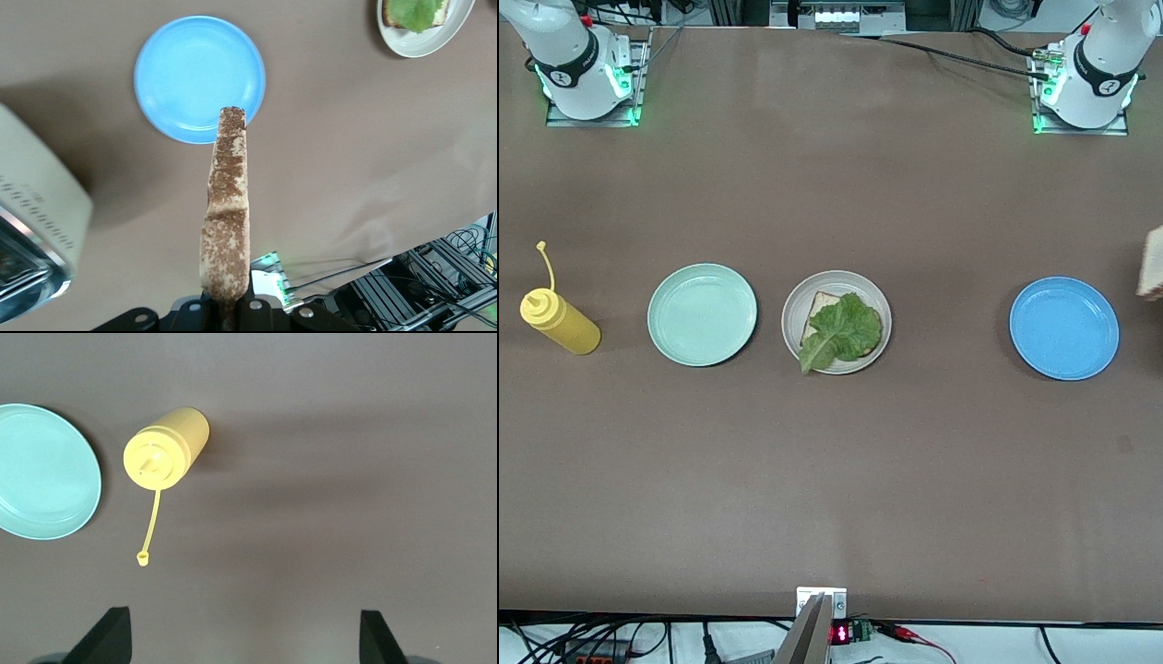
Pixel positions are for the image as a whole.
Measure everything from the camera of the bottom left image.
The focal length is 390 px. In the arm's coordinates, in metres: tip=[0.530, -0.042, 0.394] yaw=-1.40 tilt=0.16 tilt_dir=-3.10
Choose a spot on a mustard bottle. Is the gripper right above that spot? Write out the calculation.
Mustard bottle: at (166, 451)
Spot straight below the gripper: (269, 441)
Offset right in the picture ≈ -0.097 m
Offset up in the picture ≈ 0.022 m, ignoring height (the point only appears below the landing spot because of the viewpoint)
Picture right, in the arm's axes = (cos(yaw), sin(yaw)) = (cos(-1.40), sin(-1.40)) = (0.170, -0.985)
Picture up, in the arm's axes = (-sin(yaw), cos(yaw)) = (0.985, 0.170)
Move = offset right × picture right + offset up × picture up = -0.097 × (0.170, -0.985) + 0.022 × (0.985, 0.170) = (0.005, 0.099) m
New position = tip + move = (0.530, -0.042) + (0.005, 0.099) = (0.535, 0.057) m
Length of the move = √(0.005² + 0.099²) = 0.099 m
Lined up (within 0.02 m)? 0.099 ≥ 0.02, so no
